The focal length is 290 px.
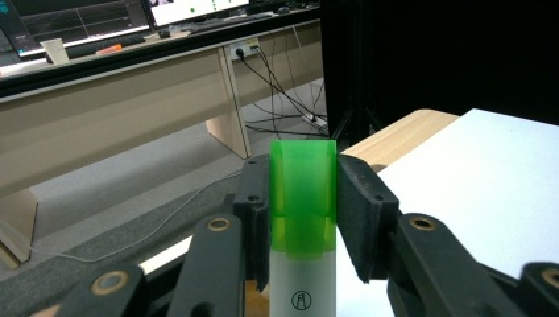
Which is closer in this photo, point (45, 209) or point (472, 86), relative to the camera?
point (472, 86)

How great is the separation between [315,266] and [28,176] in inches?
63.17

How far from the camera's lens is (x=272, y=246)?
0.10 m

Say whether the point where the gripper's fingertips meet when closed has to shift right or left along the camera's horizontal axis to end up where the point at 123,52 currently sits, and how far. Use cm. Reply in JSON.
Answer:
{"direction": "left", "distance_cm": 47.0}

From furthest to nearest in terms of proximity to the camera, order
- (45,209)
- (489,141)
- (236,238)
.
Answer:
(45,209), (489,141), (236,238)

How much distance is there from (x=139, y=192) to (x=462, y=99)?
172.1 centimetres

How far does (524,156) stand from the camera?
1.267 ft

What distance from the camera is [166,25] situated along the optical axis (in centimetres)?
161.4

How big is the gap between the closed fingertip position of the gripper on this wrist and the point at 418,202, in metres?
0.28

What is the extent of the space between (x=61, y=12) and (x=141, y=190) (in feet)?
3.27

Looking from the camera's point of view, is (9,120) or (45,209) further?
(45,209)

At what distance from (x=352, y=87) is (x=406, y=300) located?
146.2 cm

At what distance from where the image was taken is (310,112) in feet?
6.88

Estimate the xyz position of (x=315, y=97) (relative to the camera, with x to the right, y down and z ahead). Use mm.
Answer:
(258, -441, 2050)

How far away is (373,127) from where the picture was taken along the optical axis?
1.48m

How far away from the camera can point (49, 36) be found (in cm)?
138.5

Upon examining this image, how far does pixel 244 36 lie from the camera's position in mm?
1041

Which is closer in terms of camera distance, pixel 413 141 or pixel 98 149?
pixel 413 141

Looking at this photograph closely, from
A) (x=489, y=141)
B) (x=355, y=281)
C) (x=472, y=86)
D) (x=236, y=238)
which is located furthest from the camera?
(x=472, y=86)

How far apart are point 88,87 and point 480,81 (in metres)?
1.55

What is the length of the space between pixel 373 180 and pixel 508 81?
1.12m

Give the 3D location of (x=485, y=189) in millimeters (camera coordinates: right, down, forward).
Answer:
(251, 37, 346)

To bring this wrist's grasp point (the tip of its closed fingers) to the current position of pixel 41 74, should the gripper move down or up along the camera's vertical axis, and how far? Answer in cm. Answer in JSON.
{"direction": "up", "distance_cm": 23.1}

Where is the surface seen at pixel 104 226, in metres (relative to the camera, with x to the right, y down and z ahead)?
(-0.923, 0.357, 1.500)

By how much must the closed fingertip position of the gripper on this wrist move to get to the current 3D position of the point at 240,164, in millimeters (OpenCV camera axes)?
(-259, 28, 1718)

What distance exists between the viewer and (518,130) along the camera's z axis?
0.44m

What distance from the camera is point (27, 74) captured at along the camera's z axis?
741mm
